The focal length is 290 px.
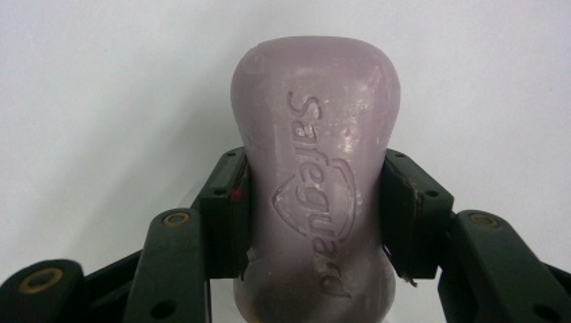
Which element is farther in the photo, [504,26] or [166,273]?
[504,26]

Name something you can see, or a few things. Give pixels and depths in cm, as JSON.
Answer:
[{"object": "pale lilac soap bar", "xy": [314, 182], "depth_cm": 7.2}]

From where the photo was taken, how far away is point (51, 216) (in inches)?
6.51

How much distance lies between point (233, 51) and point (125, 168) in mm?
89

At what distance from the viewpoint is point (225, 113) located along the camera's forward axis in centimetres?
16.1

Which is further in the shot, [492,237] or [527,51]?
[527,51]

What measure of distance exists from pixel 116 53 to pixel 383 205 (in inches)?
6.44

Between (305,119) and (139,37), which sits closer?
(305,119)

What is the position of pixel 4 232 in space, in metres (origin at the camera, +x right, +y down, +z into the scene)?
(-0.161, 0.040, 0.166)

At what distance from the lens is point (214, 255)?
0.072 metres

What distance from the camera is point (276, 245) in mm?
74

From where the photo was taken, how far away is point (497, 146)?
0.517 ft

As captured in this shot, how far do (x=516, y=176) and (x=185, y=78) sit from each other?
7.46 inches

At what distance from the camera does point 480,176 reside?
0.519 feet

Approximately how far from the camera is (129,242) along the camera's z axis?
0.540 feet

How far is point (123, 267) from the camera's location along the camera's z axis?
64 mm

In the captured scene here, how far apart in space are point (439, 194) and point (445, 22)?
0.431ft

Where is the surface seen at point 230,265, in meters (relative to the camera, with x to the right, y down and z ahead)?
(-0.013, 0.026, 0.072)
